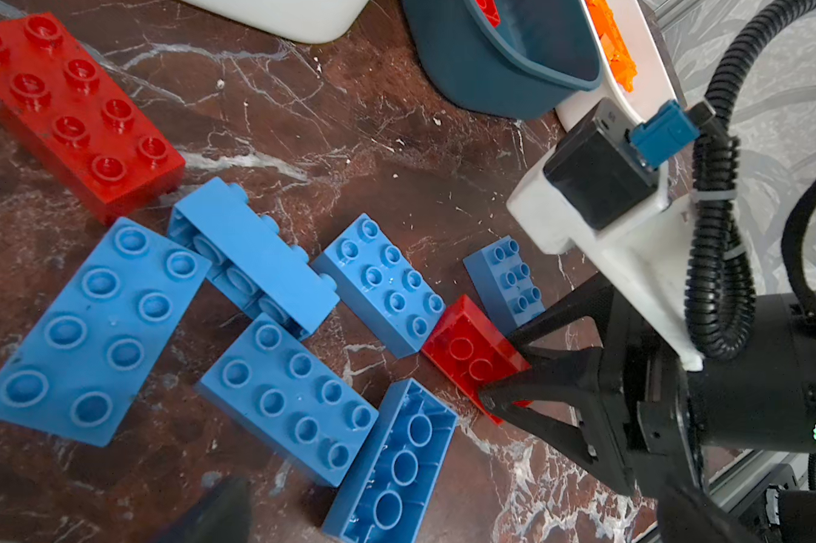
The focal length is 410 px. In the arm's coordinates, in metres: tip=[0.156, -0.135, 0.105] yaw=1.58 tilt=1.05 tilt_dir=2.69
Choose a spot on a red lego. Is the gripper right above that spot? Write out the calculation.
Red lego: pixel (20, 63)
Where the gripper would land: (295, 488)
Offset right in the picture ≈ -0.118 m
Offset up in the picture ≈ 0.124 m
Picture right, in the arm's axes = (cos(yaw), sin(yaw)) = (cos(1.58), sin(1.58)) = (-0.009, 1.000)
Picture up, in the arm's axes = (-sin(yaw), cos(yaw)) = (-1.000, -0.009)
Move = offset right * picture right + offset up * picture up = -0.118 * (-0.009, 1.000) + 0.124 * (-1.000, -0.009) = (-0.123, -0.119) m
New position = tip + move = (0.156, -0.135) + (-0.123, -0.119) = (0.033, -0.254) m
Length of the move = sqrt((-0.123)^2 + (-0.119)^2) = 0.171 m
Lined up (within 0.02 m)? 0.171 >= 0.02, so no
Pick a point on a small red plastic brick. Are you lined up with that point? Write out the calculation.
Small red plastic brick: pixel (468, 348)
Where the gripper would land: (295, 488)
Offset right in the picture ≈ 0.077 m
Offset up in the picture ≈ 0.060 m
Picture right, in the arm's axes = (cos(yaw), sin(yaw)) = (cos(1.58), sin(1.58)) = (-0.009, 1.000)
Picture up, in the arm's axes = (-sin(yaw), cos(yaw)) = (-1.000, -0.009)
Move = offset right * picture right + offset up * picture up = 0.077 * (-0.009, 1.000) + 0.060 * (-1.000, -0.009) = (-0.061, 0.076) m
New position = tip + move = (0.156, -0.135) + (-0.061, 0.076) = (0.095, -0.059) m
Length of the move = sqrt((-0.061)^2 + 0.076^2) = 0.097 m
Lined up (within 0.02 m)? 0.097 >= 0.02, so no
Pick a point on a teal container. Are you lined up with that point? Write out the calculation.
Teal container: pixel (505, 71)
Where the gripper would land: (295, 488)
Offset right in the picture ≈ 0.081 m
Offset up in the picture ≈ 0.225 m
Picture right, in the arm's axes = (cos(yaw), sin(yaw)) = (cos(1.58), sin(1.58)) = (-0.009, 1.000)
Picture up, in the arm's axes = (-sin(yaw), cos(yaw)) = (-1.000, -0.009)
Move = offset right * picture right + offset up * picture up = 0.081 * (-0.009, 1.000) + 0.225 * (-1.000, -0.009) = (-0.226, 0.079) m
New position = tip + move = (0.156, -0.135) + (-0.226, 0.079) = (-0.070, -0.056) m
Length of the move = sqrt((-0.226)^2 + 0.079^2) = 0.239 m
Lined up (within 0.02 m)? 0.239 >= 0.02, so no
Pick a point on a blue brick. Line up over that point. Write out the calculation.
Blue brick: pixel (64, 388)
Where the gripper would land: (295, 488)
Offset right in the picture ≈ -0.078 m
Offset up in the picture ≈ 0.027 m
Picture right, in the arm's axes = (cos(yaw), sin(yaw)) = (cos(1.58), sin(1.58)) = (-0.009, 1.000)
Picture up, in the arm's axes = (-sin(yaw), cos(yaw)) = (-1.000, -0.009)
Move = offset right * picture right + offset up * picture up = -0.078 * (-0.009, 1.000) + 0.027 * (-1.000, -0.009) = (-0.026, -0.078) m
New position = tip + move = (0.156, -0.135) + (-0.026, -0.078) = (0.130, -0.213) m
Length of the move = sqrt((-0.026)^2 + (-0.078)^2) = 0.082 m
Lined up before moving (within 0.02 m)? 0.082 >= 0.02, so no
